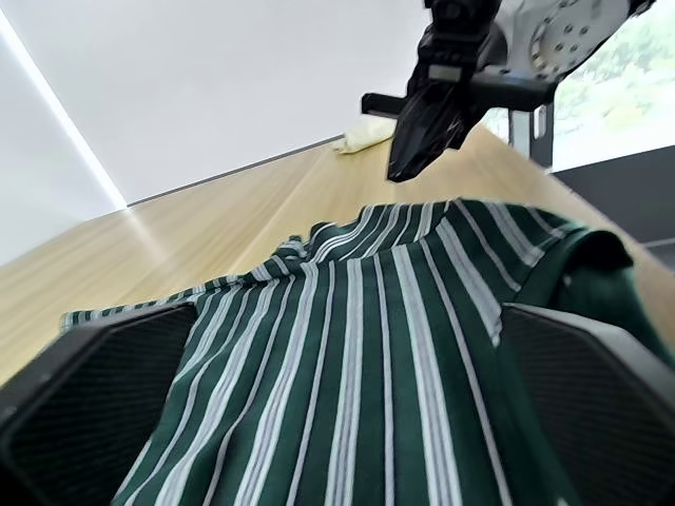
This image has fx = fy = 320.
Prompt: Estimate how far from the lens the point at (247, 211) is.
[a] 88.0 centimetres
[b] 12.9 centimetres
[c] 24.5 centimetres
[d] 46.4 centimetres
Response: [d] 46.4 centimetres

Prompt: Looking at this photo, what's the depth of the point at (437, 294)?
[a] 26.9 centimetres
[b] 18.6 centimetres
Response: [b] 18.6 centimetres

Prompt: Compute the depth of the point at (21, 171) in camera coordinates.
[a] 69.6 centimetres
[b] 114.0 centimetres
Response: [a] 69.6 centimetres

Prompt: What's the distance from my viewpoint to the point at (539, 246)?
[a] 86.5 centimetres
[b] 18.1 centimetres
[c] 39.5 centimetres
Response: [b] 18.1 centimetres

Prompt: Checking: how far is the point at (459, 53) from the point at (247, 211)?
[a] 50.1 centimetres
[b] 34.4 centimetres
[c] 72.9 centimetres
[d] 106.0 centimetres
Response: [b] 34.4 centimetres

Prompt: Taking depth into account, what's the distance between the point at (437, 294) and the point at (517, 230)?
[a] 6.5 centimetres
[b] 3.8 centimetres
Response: [a] 6.5 centimetres

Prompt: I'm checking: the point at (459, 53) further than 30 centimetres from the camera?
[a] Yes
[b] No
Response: [b] No

